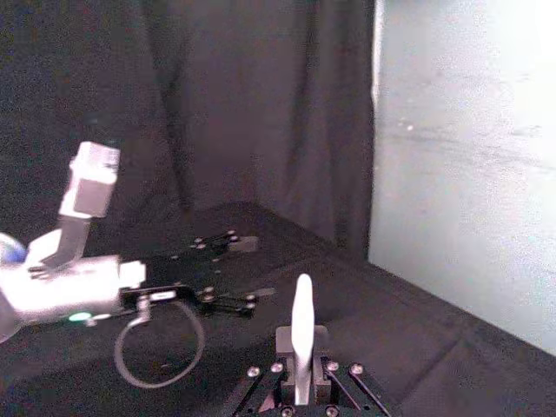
Query: How far does pixel 166,104 sit from pixel 418,140? Measure in centimeters. Answer in a sentence.
Result: The distance of pixel 418,140 from pixel 166,104 is about 57cm.
Query: How far does pixel 429,31 sit from pixel 169,119? Measure in centimeters. Answer in a sentence.
Result: The distance of pixel 169,119 from pixel 429,31 is about 58cm.
Query: How far does pixel 194,354 sit from pixel 524,361? Measure in centimeters. Answer in a sentence.
Result: The distance of pixel 524,361 from pixel 194,354 is about 38cm.
